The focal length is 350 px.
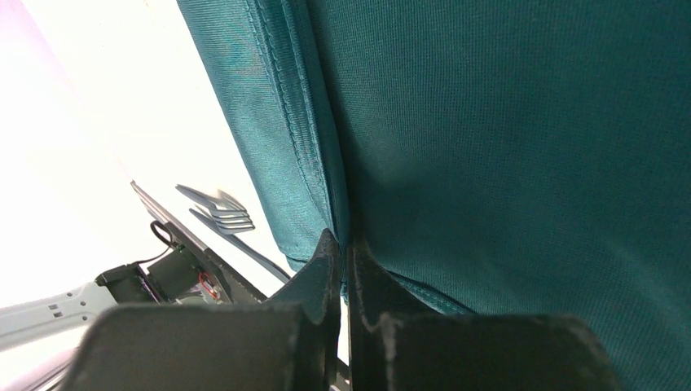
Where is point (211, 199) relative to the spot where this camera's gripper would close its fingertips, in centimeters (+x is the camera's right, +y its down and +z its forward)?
(-11.7, -1.3, 15.4)

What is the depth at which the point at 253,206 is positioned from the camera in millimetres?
234

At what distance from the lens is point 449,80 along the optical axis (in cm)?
8.0

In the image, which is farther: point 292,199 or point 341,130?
point 292,199

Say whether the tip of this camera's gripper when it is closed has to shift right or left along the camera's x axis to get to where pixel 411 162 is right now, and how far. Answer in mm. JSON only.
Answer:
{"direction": "right", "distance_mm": 20}

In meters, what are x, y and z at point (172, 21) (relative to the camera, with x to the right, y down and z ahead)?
(-0.088, -0.087, 0.175)

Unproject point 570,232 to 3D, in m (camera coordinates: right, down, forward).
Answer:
(0.050, 0.008, 0.078)

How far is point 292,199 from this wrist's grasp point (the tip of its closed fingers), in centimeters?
3.1

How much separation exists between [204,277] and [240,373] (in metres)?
0.54

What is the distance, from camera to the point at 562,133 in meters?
0.07

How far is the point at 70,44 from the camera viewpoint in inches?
16.03

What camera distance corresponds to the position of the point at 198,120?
22.5 centimetres

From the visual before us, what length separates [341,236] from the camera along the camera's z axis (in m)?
0.13

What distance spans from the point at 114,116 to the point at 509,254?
19.82 inches

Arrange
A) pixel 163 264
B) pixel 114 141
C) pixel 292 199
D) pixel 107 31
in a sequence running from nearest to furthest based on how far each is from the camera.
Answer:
pixel 292 199 < pixel 107 31 < pixel 163 264 < pixel 114 141

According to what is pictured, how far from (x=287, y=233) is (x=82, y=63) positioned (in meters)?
0.41

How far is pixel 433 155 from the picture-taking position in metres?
0.10

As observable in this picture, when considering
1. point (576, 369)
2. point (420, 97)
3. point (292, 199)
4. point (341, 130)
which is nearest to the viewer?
point (576, 369)

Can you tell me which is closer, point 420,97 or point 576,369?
point 576,369

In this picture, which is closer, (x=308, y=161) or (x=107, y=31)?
(x=308, y=161)

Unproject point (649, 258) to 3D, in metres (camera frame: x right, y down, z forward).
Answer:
(0.059, 0.012, 0.068)

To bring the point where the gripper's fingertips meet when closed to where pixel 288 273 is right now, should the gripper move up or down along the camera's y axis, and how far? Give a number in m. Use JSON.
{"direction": "down", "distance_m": 0.040}

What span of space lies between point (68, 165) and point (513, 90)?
2.632 feet

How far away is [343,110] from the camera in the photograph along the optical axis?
0.370 feet

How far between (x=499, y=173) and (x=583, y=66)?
0.03 metres

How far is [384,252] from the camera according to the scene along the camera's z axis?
14.0 centimetres

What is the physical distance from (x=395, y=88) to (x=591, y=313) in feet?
0.24
